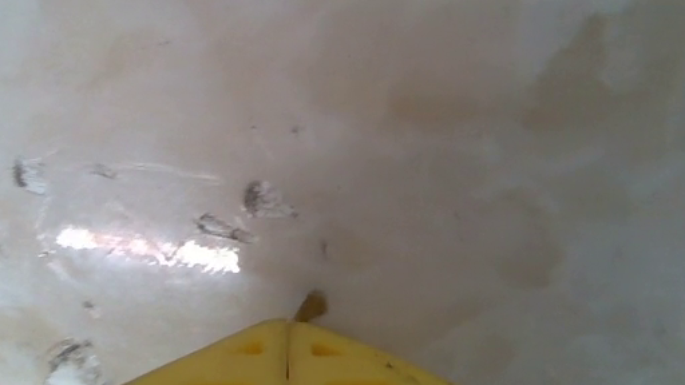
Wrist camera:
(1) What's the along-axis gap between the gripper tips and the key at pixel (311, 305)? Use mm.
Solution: Around 6 mm to go.
